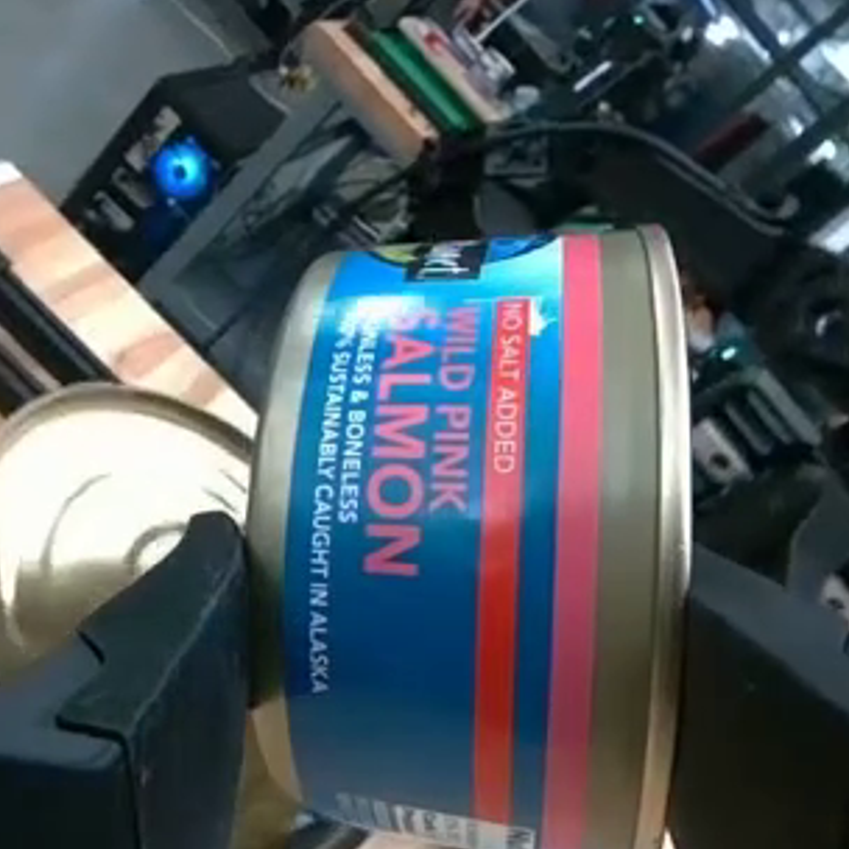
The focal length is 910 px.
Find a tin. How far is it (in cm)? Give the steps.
Position in the image: (490, 537)
Edge pixels: (252, 557), (691, 557)
Span in the image = 691 - 252 = 439 px
True span ≈ 4.4 cm
Distance = focal length × true span / span in the image = 910 × 4.4 / 439 = 9.1 cm
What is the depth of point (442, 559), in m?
0.09
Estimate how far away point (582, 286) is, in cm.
9.8
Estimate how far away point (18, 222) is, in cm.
61.3
